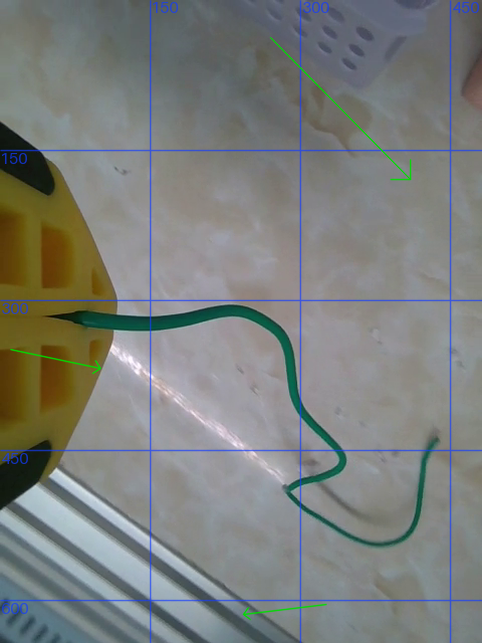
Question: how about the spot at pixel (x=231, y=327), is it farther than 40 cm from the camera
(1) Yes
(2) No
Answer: 2

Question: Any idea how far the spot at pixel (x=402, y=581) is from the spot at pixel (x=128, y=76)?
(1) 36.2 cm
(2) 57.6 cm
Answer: 1

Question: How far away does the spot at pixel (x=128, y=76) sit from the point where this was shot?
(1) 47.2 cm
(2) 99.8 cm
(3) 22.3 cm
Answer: 3

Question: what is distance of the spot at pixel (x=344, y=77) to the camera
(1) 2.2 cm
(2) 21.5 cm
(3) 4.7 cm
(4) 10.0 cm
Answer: 2

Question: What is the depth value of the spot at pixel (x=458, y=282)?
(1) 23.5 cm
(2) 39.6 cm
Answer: 1

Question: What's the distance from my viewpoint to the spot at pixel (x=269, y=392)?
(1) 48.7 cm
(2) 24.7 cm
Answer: 2

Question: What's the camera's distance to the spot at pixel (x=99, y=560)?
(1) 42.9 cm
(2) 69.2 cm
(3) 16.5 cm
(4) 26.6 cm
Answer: 4

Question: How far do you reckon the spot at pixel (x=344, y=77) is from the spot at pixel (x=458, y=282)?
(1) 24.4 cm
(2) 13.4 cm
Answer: 2

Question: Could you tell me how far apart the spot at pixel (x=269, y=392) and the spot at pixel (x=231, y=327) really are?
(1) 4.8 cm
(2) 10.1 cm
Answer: 1

